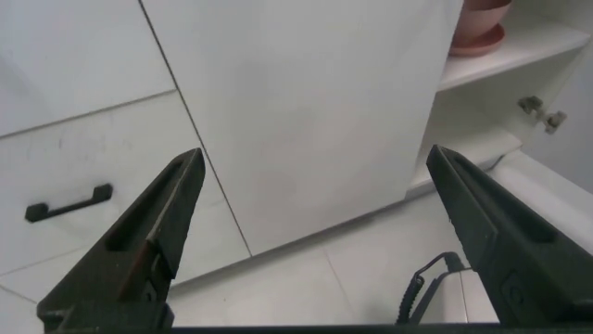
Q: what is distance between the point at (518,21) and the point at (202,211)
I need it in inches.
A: 31.0 in
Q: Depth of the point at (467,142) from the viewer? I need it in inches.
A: 32.2 in
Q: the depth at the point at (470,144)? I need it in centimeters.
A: 81.2 cm
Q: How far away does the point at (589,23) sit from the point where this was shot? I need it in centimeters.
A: 58.2 cm
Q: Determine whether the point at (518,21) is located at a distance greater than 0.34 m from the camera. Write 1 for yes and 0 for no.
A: 1
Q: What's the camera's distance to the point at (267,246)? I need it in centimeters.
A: 65.9 cm
